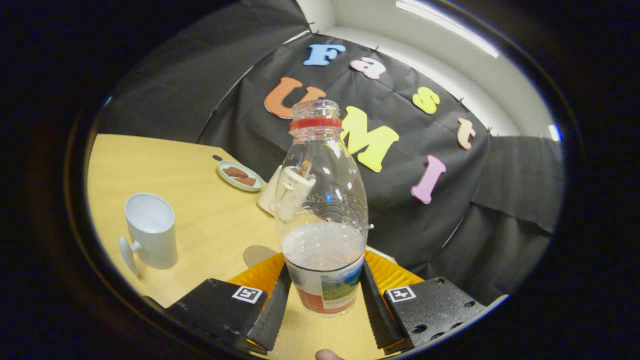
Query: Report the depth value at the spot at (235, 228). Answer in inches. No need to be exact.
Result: roughly 12 in
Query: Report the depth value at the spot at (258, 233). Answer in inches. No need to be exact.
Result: roughly 14 in
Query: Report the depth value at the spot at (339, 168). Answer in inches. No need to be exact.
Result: roughly 4 in
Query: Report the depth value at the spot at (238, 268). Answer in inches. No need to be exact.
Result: roughly 8 in
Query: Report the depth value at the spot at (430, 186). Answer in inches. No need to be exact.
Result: roughly 31 in
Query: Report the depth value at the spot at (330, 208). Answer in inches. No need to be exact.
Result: roughly 4 in
